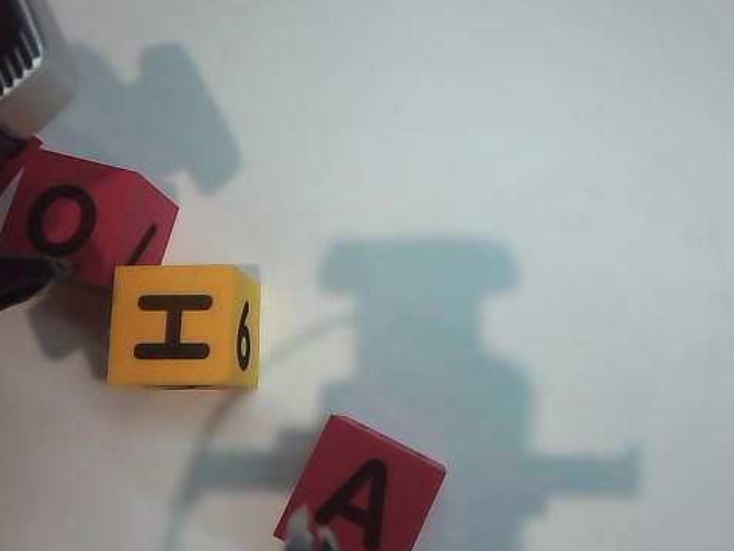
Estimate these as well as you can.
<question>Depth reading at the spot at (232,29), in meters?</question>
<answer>~0.370 m</answer>
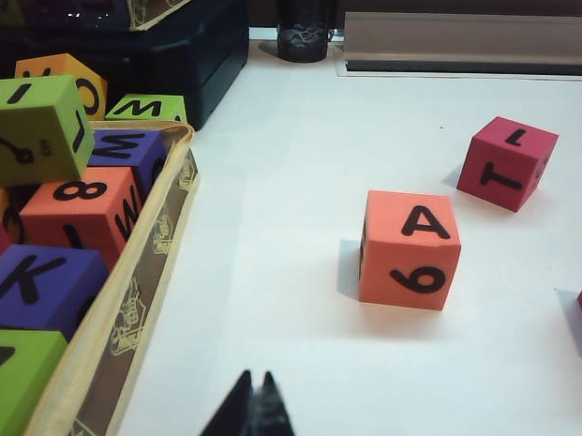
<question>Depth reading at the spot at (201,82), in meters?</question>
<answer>~0.427 m</answer>
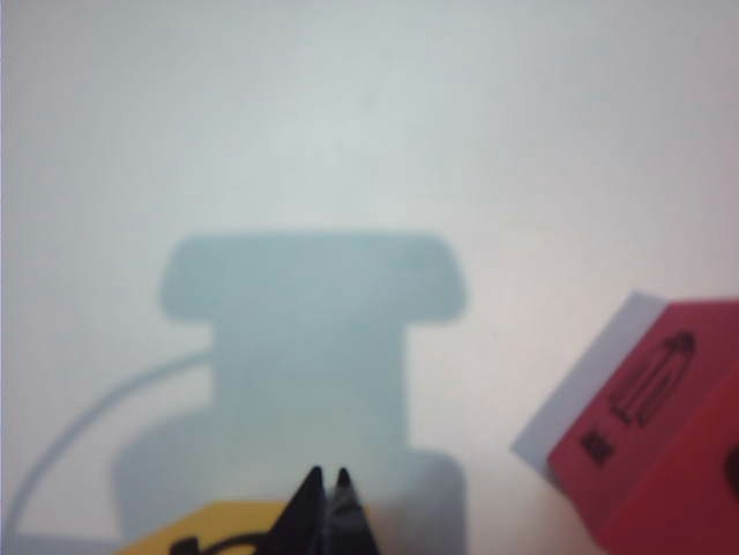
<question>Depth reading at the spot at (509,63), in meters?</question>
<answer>~0.142 m</answer>
